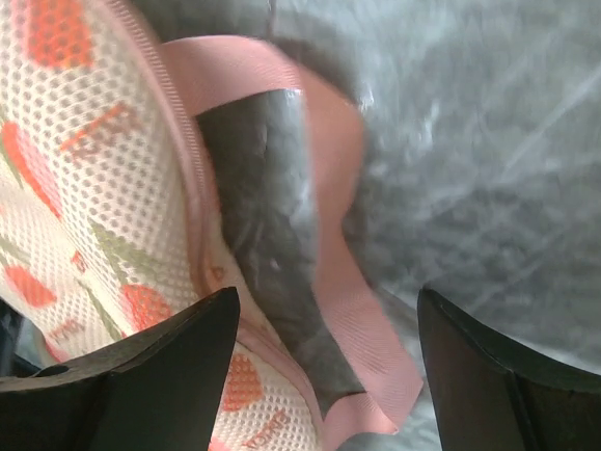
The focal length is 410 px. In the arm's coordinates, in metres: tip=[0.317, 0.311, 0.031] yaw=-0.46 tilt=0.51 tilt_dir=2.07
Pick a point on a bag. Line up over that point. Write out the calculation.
Bag: pixel (111, 243)
Going straight down, the gripper lands at: (341, 276)
Error right in the picture ≈ -0.055 m
Error up in the picture ≈ 0.031 m
Picture right, in the arm's axes = (cos(yaw), sin(yaw)) = (cos(-0.46), sin(-0.46)) = (0.896, -0.444)
Picture up, in the arm's axes = (-sin(yaw), cos(yaw)) = (0.444, 0.896)
Move = error right × picture right + error up × picture up = -0.055 × (0.896, -0.444) + 0.031 × (0.444, 0.896) = (-0.036, 0.052) m
Goal = tip + move = (0.317, 0.311) + (-0.036, 0.052) = (0.281, 0.363) m
Length of the move = √((-0.036)² + 0.052²) = 0.063 m
Lined up before the move (within 0.02 m)? 0.063 ≥ 0.02, so no
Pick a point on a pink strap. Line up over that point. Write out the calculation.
Pink strap: pixel (215, 70)
Going straight down, the gripper lands at: (341, 276)
Error right in the picture ≈ -0.039 m
Error up in the picture ≈ 0.074 m
Picture right, in the arm's axes = (cos(yaw), sin(yaw)) = (cos(-0.46), sin(-0.46)) = (0.896, -0.444)
Picture up, in the arm's axes = (-sin(yaw), cos(yaw)) = (0.444, 0.896)
Move = error right × picture right + error up × picture up = -0.039 × (0.896, -0.444) + 0.074 × (0.444, 0.896) = (-0.002, 0.084) m
Goal = tip + move = (0.317, 0.311) + (-0.002, 0.084) = (0.315, 0.395) m
Length of the move = √((-0.002)² + 0.084²) = 0.084 m
Lined up before the move (within 0.02 m)? 0.084 ≥ 0.02, so no
